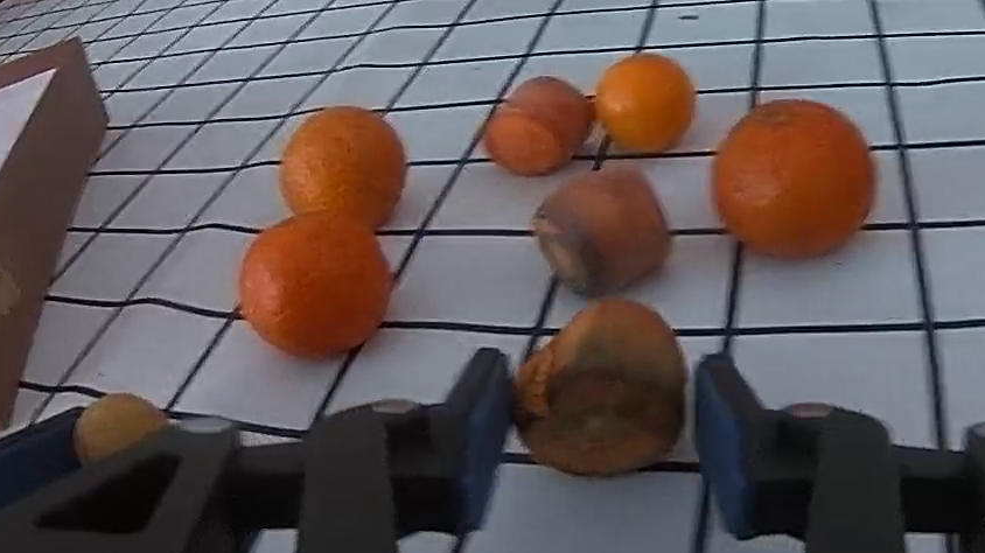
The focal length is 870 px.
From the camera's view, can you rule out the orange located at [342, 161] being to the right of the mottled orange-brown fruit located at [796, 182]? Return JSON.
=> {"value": "yes"}
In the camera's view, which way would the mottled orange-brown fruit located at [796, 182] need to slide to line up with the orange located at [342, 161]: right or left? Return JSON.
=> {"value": "left"}
